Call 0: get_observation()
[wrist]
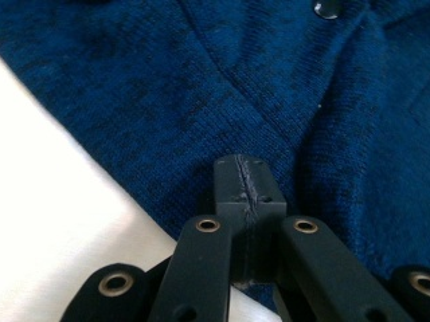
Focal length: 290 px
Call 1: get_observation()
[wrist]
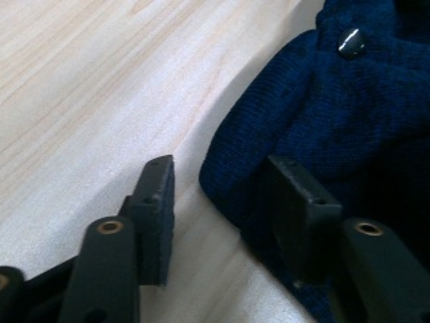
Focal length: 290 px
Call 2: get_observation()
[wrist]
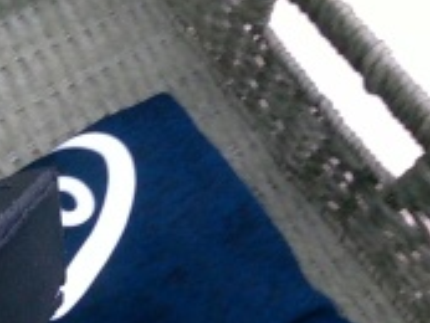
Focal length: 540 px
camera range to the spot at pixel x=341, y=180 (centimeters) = 23
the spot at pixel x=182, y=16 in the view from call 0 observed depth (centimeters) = 13
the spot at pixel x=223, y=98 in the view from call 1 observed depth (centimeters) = 13
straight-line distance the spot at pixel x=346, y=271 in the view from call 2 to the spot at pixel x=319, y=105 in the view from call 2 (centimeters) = 9
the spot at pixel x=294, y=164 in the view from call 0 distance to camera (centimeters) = 11
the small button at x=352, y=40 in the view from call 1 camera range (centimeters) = 12
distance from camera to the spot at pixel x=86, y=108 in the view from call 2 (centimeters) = 28
